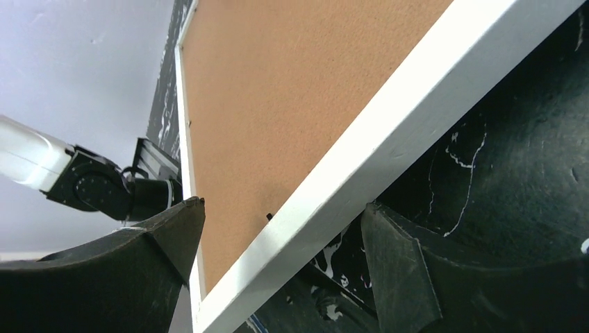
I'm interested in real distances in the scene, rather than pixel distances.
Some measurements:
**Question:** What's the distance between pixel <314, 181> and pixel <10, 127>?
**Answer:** About 36.1cm.

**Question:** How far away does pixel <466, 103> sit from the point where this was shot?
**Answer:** The depth is 11.1cm.

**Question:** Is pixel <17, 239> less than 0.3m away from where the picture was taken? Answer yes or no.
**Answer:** No.

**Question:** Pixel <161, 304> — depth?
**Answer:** 10.2cm from the camera.

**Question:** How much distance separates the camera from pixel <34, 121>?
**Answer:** 56.2cm from the camera.

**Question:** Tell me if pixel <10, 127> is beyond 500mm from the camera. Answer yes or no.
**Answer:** No.

